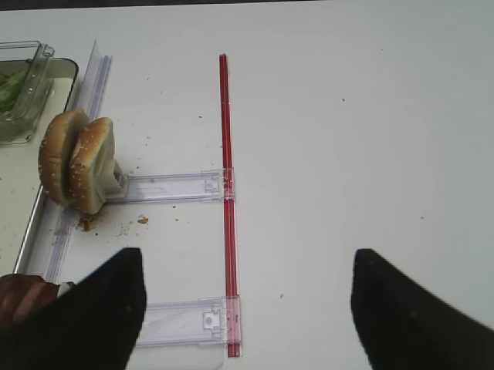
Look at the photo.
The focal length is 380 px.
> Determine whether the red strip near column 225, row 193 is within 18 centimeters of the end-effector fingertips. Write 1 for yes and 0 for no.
0
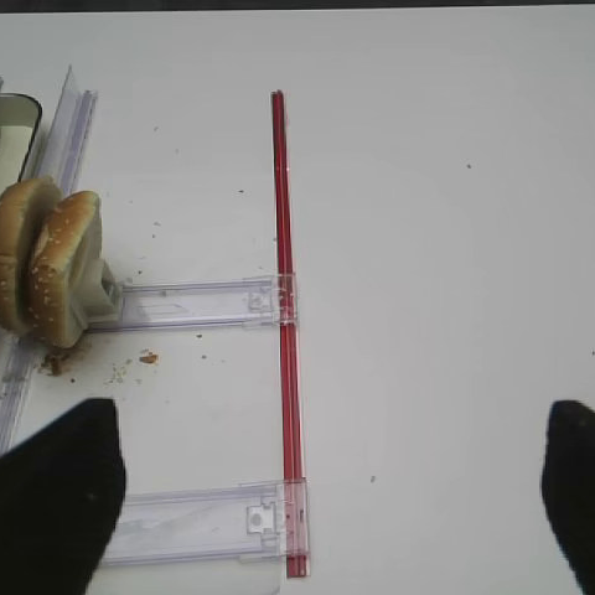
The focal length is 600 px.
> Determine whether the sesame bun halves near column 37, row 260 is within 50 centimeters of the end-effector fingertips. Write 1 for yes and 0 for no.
1
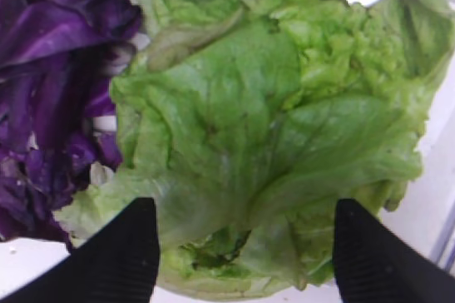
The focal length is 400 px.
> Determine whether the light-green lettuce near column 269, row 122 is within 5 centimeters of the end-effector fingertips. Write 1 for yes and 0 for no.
1
